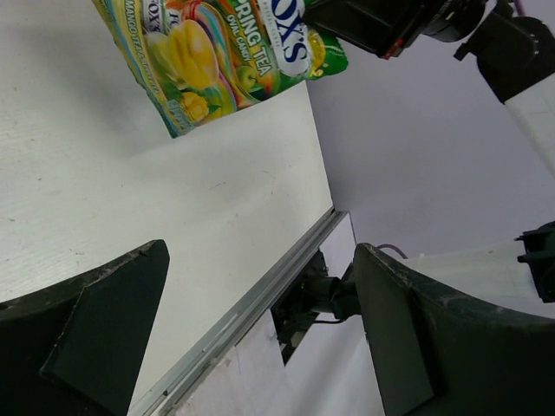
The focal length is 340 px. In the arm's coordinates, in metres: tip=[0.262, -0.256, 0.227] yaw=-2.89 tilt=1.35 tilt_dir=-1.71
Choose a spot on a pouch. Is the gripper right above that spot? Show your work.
Pouch: at (217, 52)
Spot straight below the gripper: (30, 266)
Error right in the image ~ 0.043 m
Error up in the image ~ 0.157 m
Image right, in the arm's axes = (cos(yaw), sin(yaw)) = (cos(-2.89), sin(-2.89)) = (-0.969, -0.249)
Image up, in the arm's axes = (-sin(yaw), cos(yaw)) = (0.249, -0.969)
Move = error right * image right + error up * image up = 0.043 * (-0.969, -0.249) + 0.157 * (0.249, -0.969) = (-0.003, -0.163) m
Goal = tip + move = (0.262, -0.256) + (-0.003, -0.163) = (0.259, -0.419) m
Length of the move = sqrt((-0.003)**2 + (-0.163)**2) = 0.163 m
Lined up (within 0.02 m)? 0.163 >= 0.02, so no
